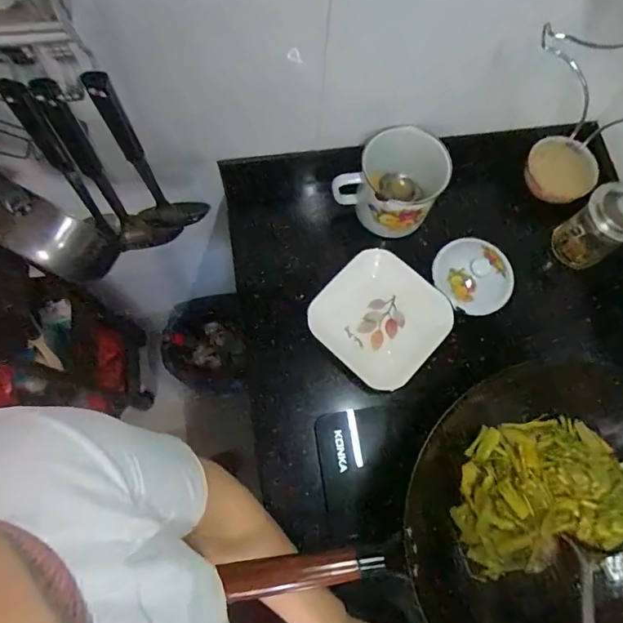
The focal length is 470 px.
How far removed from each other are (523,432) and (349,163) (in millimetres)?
448

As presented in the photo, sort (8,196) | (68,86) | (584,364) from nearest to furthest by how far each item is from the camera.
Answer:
1. (68,86)
2. (8,196)
3. (584,364)

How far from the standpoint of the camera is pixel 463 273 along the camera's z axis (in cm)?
69.7

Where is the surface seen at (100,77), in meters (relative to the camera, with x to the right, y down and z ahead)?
(-0.171, -0.191, 0.380)

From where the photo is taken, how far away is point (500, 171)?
0.747m

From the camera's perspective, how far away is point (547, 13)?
0.535 meters

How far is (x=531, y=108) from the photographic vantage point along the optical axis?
2.282 feet

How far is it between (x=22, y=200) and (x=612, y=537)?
0.742m

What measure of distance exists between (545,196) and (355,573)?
0.631m

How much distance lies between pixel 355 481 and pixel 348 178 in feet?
1.395

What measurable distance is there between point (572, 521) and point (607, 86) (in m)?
0.560

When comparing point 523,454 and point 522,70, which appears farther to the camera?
point 522,70

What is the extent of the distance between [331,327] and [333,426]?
141mm

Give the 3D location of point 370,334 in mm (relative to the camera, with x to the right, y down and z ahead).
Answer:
(88, 34, 697)

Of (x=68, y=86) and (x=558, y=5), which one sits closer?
(x=68, y=86)

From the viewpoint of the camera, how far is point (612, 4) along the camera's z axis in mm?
521

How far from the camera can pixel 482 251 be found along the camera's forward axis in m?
0.696

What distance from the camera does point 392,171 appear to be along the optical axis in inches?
29.38

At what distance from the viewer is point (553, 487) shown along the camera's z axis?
53.4cm

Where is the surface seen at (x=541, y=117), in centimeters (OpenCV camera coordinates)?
(35.4, -29.7, 71.8)

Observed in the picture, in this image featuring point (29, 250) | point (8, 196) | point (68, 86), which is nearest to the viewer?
point (68, 86)

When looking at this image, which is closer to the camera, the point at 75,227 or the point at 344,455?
the point at 75,227

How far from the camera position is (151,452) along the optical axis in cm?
36.9
